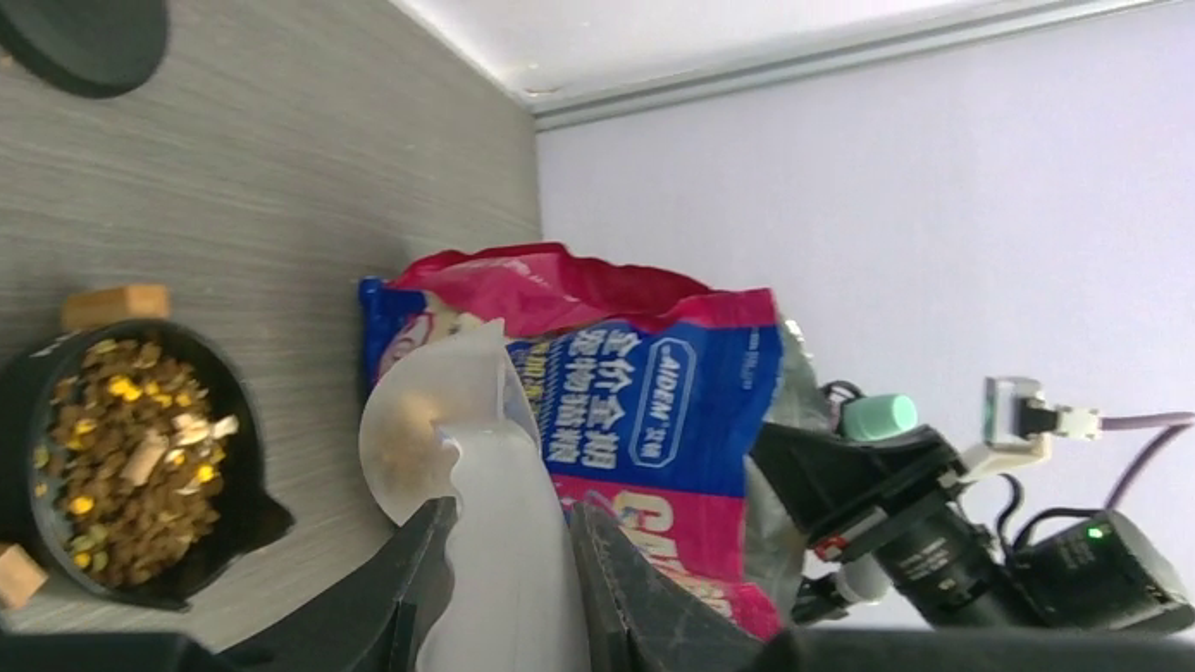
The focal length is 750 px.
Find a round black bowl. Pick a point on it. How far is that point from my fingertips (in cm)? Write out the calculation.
Where the fingertips would meet: at (506, 507), depth ~ 14.9 cm
Round black bowl: at (18, 517), depth ~ 27.9 cm
Forward = object depth - fingertip depth = 27.9 - 14.9 = 13.0 cm
Right of the fingertips ~ -18.8 cm
Down from the fingertips ~ 2.1 cm
Straight-line distance = sqrt(forward**2 + right**2 + down**2) = sqrt(13.0**2 + (-18.8)**2 + 2.1**2) = 23.0 cm
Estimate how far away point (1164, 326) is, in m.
0.772
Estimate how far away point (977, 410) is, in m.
0.841
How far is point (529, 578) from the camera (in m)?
0.125
